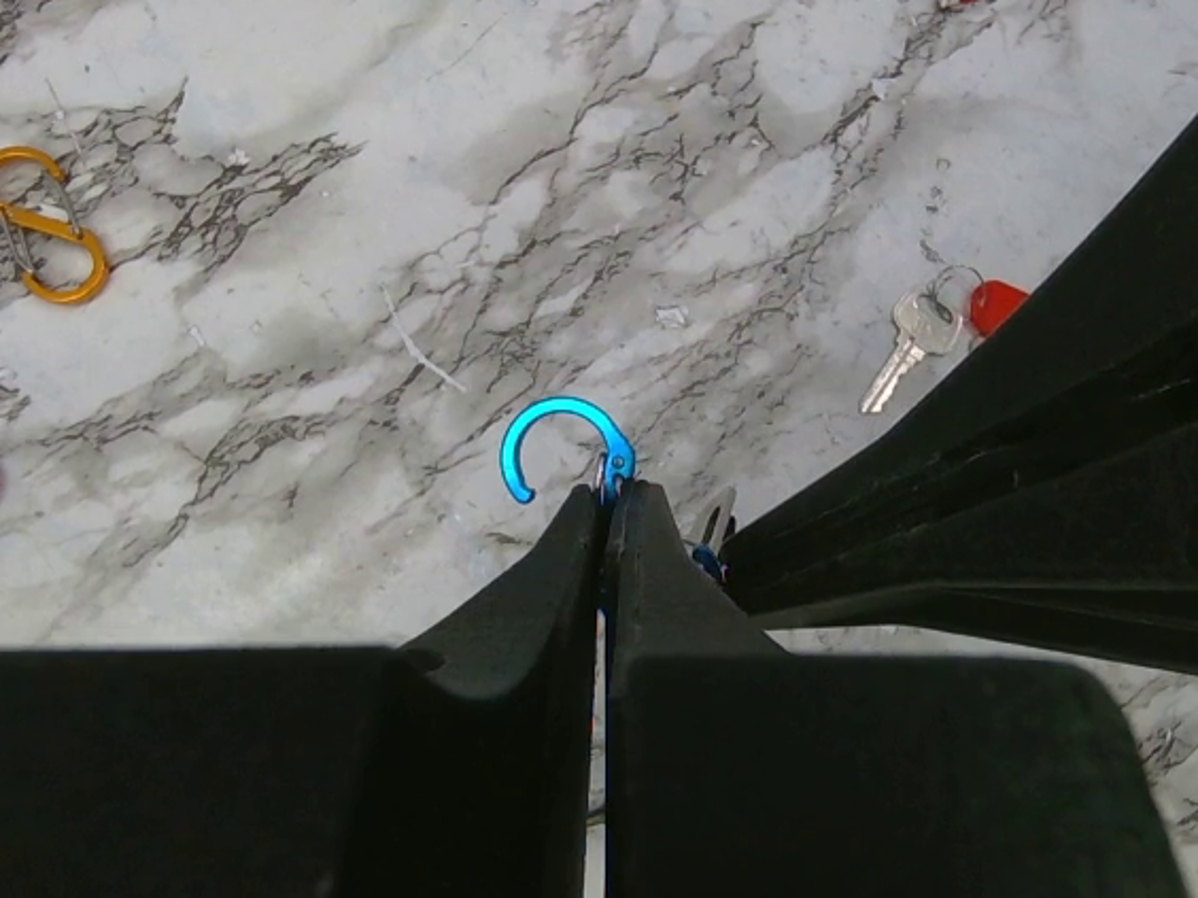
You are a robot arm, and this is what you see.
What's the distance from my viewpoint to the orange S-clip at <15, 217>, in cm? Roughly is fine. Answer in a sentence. The range from the camera to the orange S-clip at <15, 217> is 24 cm.
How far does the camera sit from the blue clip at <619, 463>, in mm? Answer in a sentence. In camera coordinates, the blue clip at <619, 463> has a depth of 146 mm.
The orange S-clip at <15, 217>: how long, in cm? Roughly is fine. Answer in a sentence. The estimate for the length of the orange S-clip at <15, 217> is 5 cm.
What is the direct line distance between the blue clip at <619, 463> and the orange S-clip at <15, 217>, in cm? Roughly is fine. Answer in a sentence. Between the blue clip at <619, 463> and the orange S-clip at <15, 217>, the distance is 21 cm.
